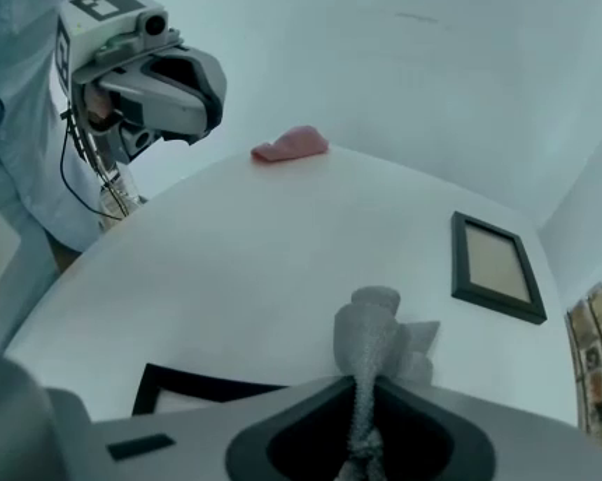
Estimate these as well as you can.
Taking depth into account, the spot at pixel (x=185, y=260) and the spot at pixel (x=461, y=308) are 0.283 m apart.
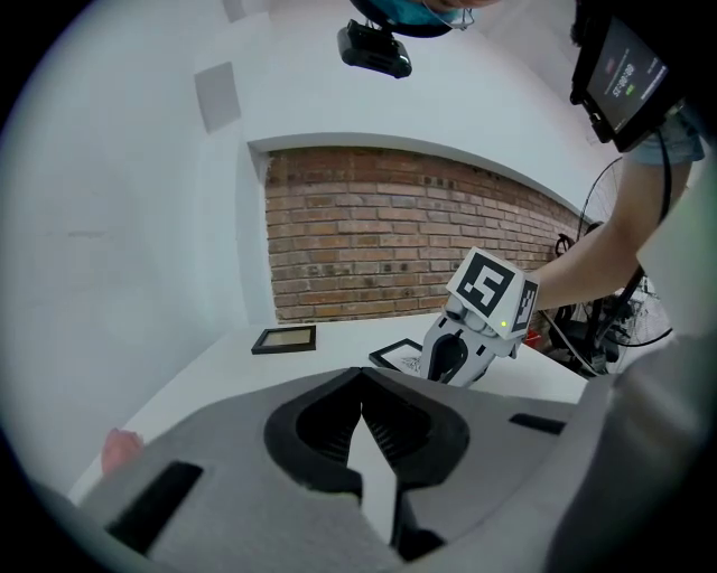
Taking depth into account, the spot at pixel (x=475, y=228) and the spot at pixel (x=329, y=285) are 0.806 m apart.
